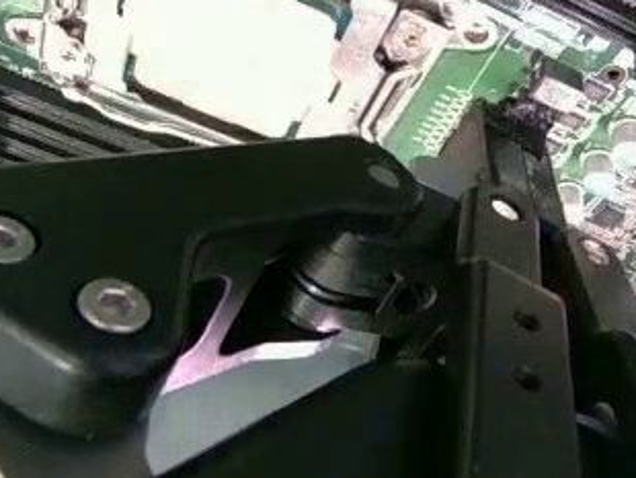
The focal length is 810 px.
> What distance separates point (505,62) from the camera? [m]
The camera is 0.178 m from point (505,62).
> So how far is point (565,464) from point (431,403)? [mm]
Roughly 16 mm.
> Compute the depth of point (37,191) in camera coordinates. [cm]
Depth: 8.5 cm.
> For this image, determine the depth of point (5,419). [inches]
It's roughly 3.0 in from the lens.
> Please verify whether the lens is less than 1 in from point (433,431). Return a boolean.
False
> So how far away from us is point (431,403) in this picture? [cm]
Estimated at 8.4 cm.
